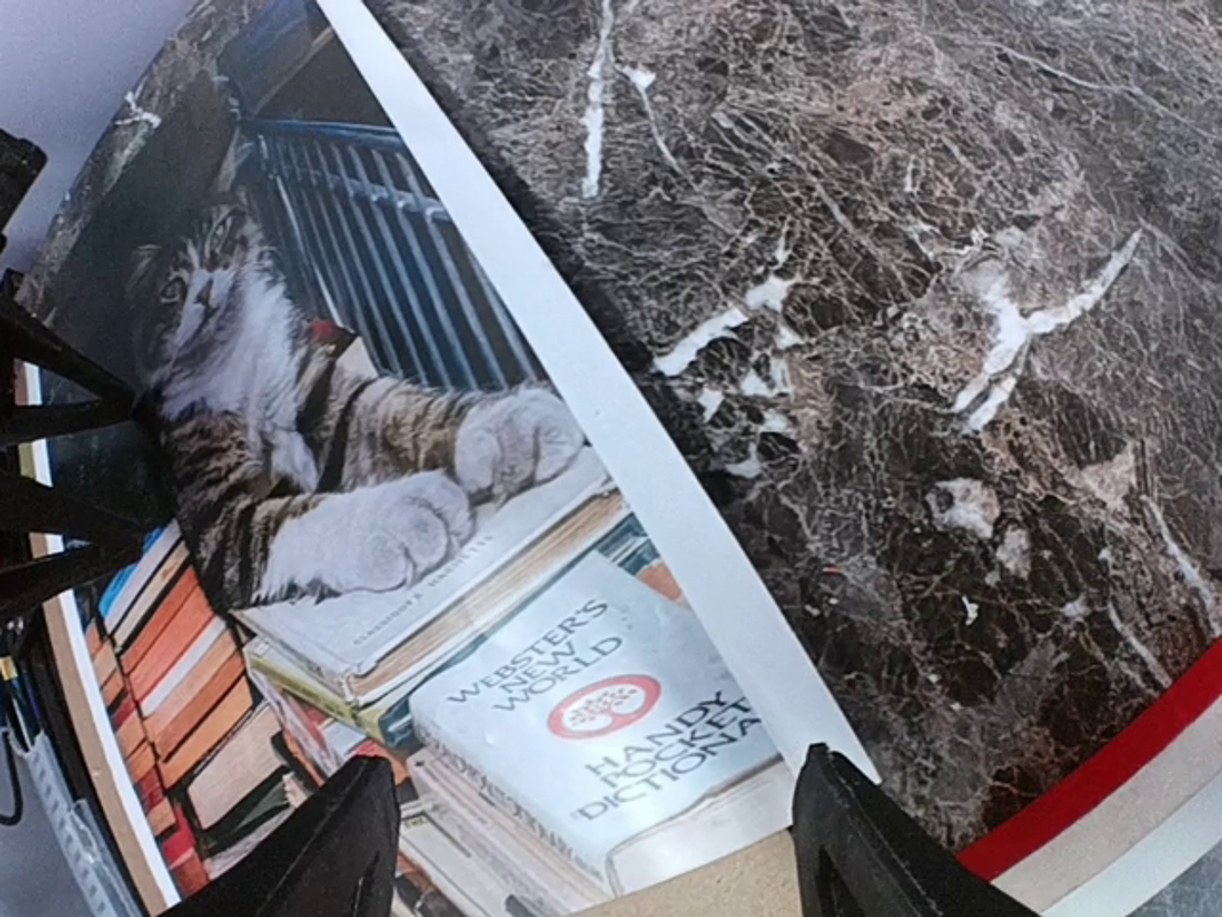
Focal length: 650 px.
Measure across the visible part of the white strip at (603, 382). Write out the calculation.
True span ≈ 1.5 cm
Opposite edges: (570, 403), (622, 371)
Apparent span = √((622 − 570)² + (403 − 371)²) = 61 px
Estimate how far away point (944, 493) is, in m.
0.128
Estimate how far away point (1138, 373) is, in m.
0.112
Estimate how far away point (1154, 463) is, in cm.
10.9
